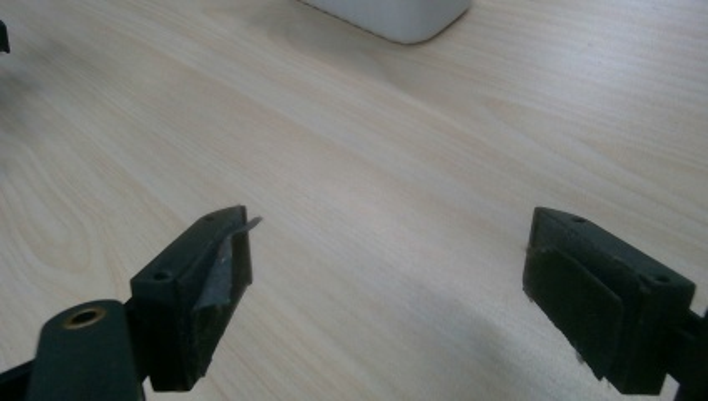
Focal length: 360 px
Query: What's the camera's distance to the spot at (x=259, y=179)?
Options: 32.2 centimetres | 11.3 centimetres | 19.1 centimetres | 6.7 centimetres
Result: 19.1 centimetres
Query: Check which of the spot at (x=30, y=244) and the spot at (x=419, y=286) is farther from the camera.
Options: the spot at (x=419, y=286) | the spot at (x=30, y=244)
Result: the spot at (x=30, y=244)
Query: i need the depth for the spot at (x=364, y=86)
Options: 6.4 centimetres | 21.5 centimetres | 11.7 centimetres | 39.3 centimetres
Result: 21.5 centimetres
